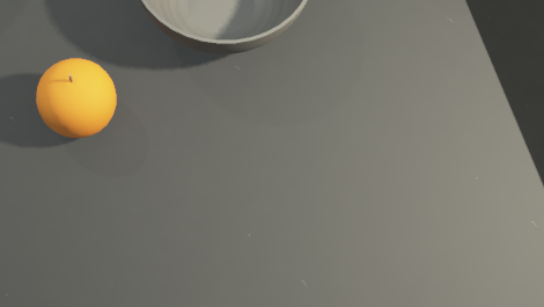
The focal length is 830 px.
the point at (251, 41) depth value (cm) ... 68.0
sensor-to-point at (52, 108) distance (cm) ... 65.7
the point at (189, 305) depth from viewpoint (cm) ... 65.7
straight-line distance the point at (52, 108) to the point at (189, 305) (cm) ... 19.1
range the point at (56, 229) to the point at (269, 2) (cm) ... 27.9
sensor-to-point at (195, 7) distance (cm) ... 75.9
